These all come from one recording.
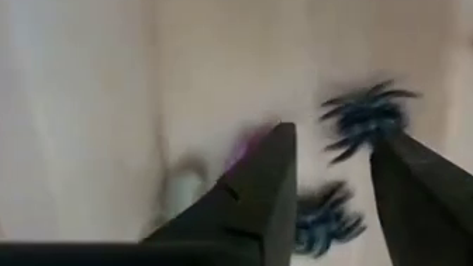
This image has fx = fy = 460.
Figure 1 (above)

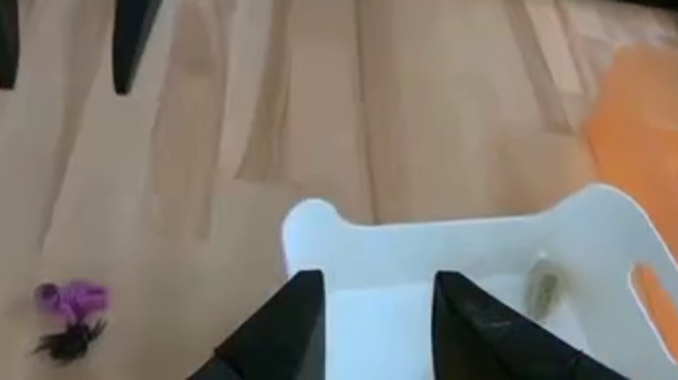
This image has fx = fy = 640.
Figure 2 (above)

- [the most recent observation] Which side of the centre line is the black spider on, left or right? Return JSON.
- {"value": "left"}
